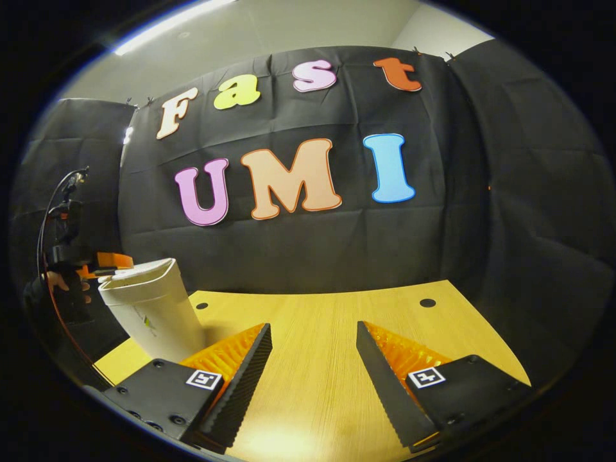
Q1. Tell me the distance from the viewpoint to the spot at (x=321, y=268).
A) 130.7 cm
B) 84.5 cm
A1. B) 84.5 cm

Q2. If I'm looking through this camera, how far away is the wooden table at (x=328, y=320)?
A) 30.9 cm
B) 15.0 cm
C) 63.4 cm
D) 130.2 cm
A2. C) 63.4 cm

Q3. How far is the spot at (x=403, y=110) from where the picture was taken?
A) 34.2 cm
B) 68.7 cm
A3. B) 68.7 cm

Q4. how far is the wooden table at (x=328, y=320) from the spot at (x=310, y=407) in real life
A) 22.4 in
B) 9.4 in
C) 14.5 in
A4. C) 14.5 in

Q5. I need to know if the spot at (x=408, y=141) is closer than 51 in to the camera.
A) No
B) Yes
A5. B) Yes

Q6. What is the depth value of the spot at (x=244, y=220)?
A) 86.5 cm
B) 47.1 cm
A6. A) 86.5 cm

